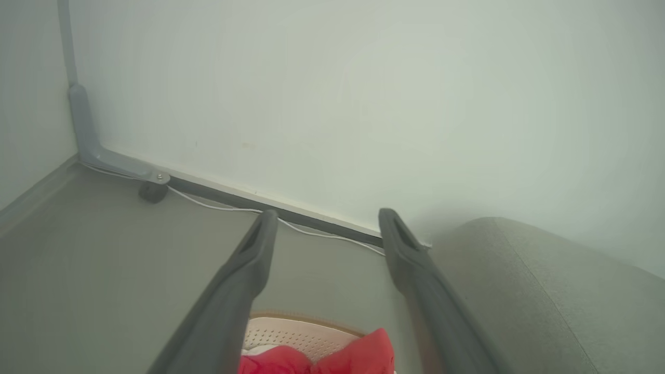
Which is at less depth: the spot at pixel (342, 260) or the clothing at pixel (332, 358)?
clothing at pixel (332, 358)
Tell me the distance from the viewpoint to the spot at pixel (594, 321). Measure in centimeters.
40.1
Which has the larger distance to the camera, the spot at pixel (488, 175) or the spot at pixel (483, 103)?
spot at pixel (488, 175)
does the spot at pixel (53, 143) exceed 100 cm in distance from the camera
No.
